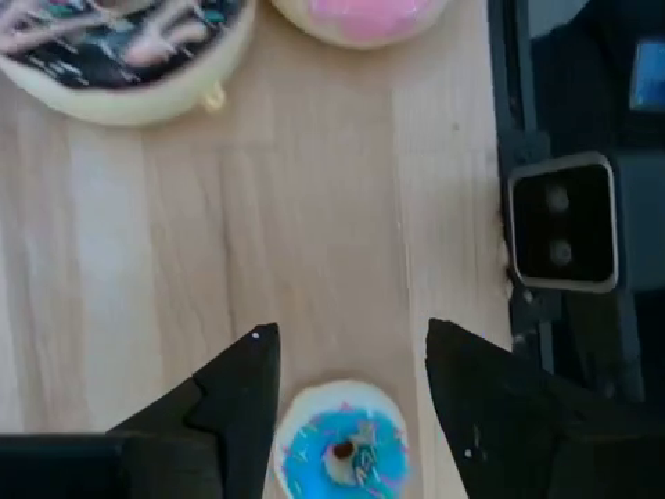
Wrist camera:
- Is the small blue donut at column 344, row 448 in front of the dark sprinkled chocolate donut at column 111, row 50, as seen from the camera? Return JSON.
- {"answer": false}
